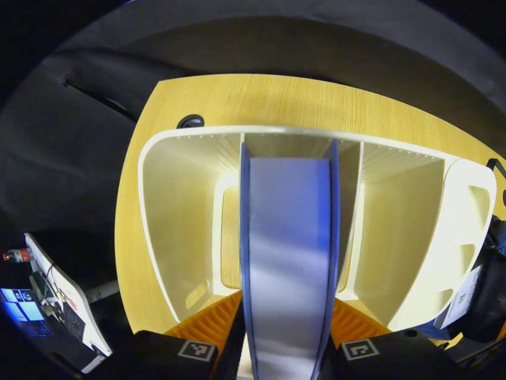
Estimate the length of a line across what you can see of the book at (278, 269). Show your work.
Real size ≈ 4.6 cm
Edge pixels: (240, 269), (338, 269)
Size in the image = 338 − 240 = 98 px
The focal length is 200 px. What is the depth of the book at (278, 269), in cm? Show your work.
Distance = focal length × real size ÷ size in the image = 200 × 4.6 ÷ 98 = 9.4 cm
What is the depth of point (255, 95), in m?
0.284
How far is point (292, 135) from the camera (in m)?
0.119
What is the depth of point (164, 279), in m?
0.154
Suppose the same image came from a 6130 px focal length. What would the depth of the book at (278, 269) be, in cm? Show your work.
Distance = focal length × real size ÷ size in the image = 6130 × 4.6 ÷ 98 = 287.7 cm
